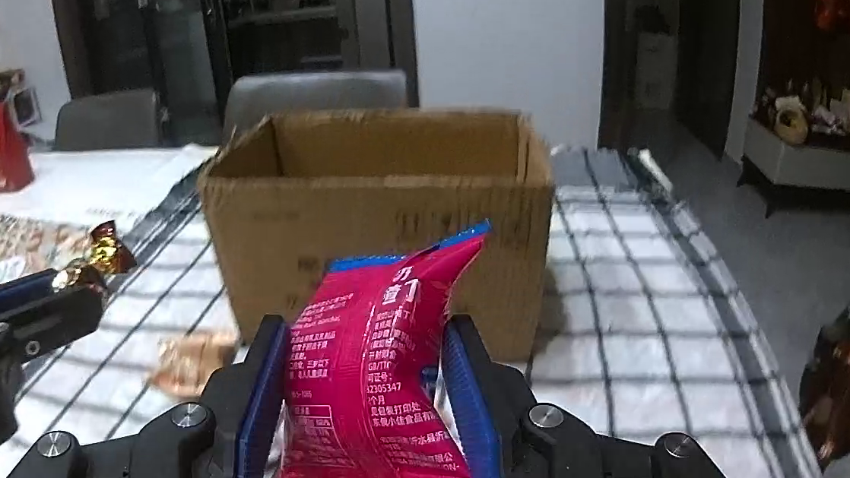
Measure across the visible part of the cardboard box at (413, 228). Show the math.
Real size ≈ 22.7 cm
Opposite edges: (204, 211), (548, 240)
Size in the image = √((548 − 204)² + (240 − 211)²) = 345 px
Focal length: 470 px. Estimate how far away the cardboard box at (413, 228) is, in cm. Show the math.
Depth = focal length × real size ÷ size in the image = 470 × 22.7 ÷ 345 = 30.9 cm
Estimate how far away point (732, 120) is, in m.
2.061
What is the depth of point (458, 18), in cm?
134.3
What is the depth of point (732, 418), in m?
0.233
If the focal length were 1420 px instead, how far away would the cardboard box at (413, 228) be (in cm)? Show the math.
Depth = focal length × real size ÷ size in the image = 1420 × 22.7 ÷ 345 = 93.4 cm
